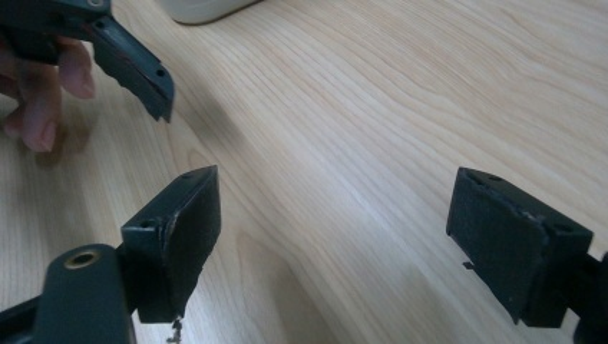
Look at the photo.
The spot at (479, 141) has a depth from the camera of 6.0 inches.
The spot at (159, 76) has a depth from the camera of 4.8 inches.
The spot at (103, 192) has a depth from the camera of 6.2 inches.
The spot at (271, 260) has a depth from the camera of 5.1 inches.
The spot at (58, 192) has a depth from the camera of 6.3 inches.
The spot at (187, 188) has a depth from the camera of 3.2 inches.
